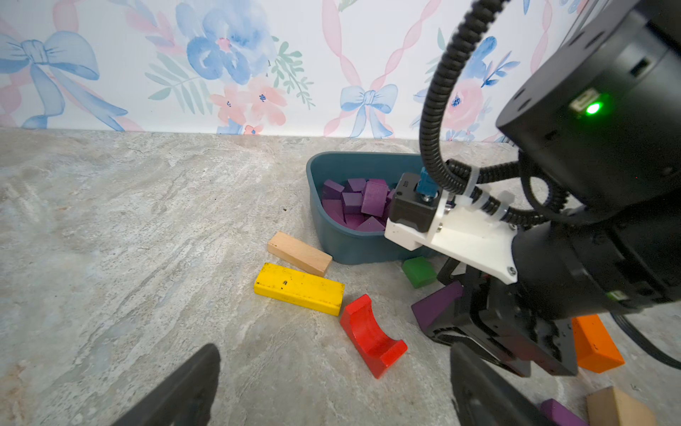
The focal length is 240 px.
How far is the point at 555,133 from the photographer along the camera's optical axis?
0.093 metres

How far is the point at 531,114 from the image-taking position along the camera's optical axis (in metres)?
0.093

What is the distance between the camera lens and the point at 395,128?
618 millimetres

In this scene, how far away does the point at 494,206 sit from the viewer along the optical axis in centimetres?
14.0

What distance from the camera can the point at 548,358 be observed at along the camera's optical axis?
0.144m

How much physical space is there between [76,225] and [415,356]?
15.38 inches

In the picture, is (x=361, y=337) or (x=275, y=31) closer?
(x=361, y=337)

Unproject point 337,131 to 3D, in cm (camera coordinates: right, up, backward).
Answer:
(0.4, 19.0, -57.7)

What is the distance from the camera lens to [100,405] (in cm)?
16.9

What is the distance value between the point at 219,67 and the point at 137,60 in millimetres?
124

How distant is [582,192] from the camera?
0.102m

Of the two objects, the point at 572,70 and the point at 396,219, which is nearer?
the point at 572,70

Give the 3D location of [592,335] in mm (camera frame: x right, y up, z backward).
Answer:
(263, -114, -244)

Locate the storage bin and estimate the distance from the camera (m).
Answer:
(332, 236), 0.260 m

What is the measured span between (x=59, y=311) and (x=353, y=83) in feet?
1.784

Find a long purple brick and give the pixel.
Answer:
(438, 304)

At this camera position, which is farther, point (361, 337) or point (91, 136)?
point (91, 136)

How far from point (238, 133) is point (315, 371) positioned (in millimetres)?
464

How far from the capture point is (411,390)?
20.8 cm
